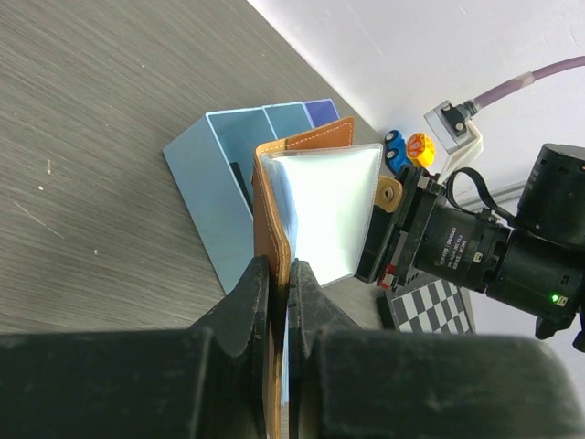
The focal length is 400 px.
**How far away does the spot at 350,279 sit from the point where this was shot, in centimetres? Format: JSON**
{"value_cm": 52.8}

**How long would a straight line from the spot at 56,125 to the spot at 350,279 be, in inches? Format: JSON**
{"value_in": 15.0}

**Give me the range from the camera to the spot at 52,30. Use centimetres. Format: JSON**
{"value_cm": 30.4}

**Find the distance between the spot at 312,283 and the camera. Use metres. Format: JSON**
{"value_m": 0.115}

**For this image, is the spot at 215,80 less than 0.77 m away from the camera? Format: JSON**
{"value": true}

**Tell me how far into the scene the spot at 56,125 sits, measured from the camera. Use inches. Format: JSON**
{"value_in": 11.1}

